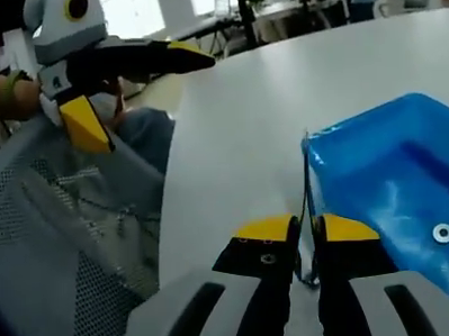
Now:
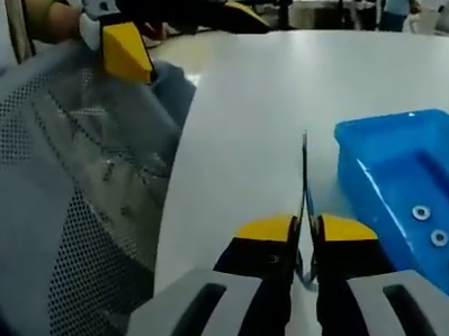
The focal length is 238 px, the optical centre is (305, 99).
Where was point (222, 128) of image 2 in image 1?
[203, 166]
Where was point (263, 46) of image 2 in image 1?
[235, 70]
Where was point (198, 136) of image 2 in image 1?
[182, 180]
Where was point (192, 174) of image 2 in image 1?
[182, 220]
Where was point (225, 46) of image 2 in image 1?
[197, 78]
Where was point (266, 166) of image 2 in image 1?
[250, 196]
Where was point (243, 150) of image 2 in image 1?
[226, 184]
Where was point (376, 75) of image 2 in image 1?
[349, 72]
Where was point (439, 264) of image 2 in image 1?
[448, 261]
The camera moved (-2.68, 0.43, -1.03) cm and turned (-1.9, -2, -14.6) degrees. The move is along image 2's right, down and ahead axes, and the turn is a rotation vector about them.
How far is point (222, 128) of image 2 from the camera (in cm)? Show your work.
Match in image 1: (203, 166)
Lens distortion: too large to triangulate
Estimated depth ~ 26.6 cm
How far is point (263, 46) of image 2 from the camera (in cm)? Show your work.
Match in image 1: (235, 70)
Lens distortion: small
Corrected for the turn = (235, 70) rotated by (1.9, 2, 14.6) degrees = (254, 47)
Disparity in x = 254 - 263 = -9 px, too small to triangulate
Estimated depth ~ 57.0 cm
